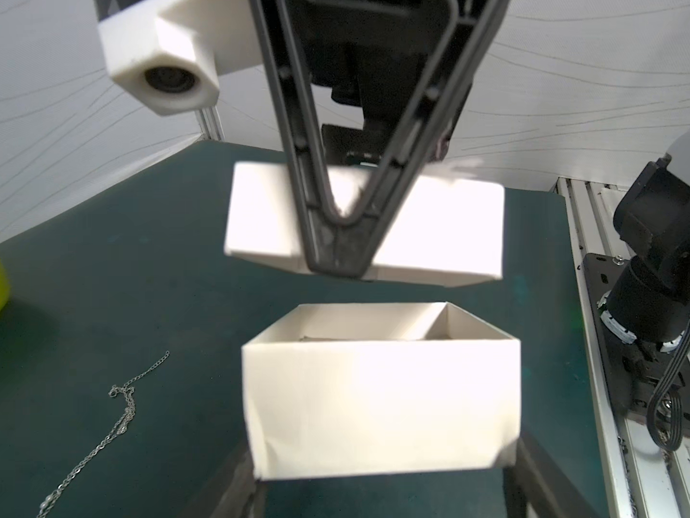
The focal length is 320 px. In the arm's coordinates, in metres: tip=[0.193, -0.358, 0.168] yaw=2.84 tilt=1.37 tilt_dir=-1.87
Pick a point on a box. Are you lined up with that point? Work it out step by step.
Box: pixel (380, 387)
Spot straight below the gripper: (379, 445)
Offset right in the picture ≈ 0.001 m
Offset up in the picture ≈ -0.002 m
Picture right, in the arm's axes = (cos(yaw), sin(yaw)) = (cos(2.84), sin(2.84)) = (-0.955, 0.297)
Picture up, in the arm's axes = (-sin(yaw), cos(yaw)) = (-0.297, -0.955)
Move = offset right × picture right + offset up × picture up = 0.001 × (-0.955, 0.297) + (-0.002) × (-0.297, -0.955) = (0.000, 0.002) m
Goal = tip + move = (0.193, -0.358) + (0.000, 0.002) = (0.193, -0.356) m
Length of the move = √(0.000² + 0.002²) = 0.002 m
Lined up (within 0.02 m)? 0.002 < 0.02, so yes
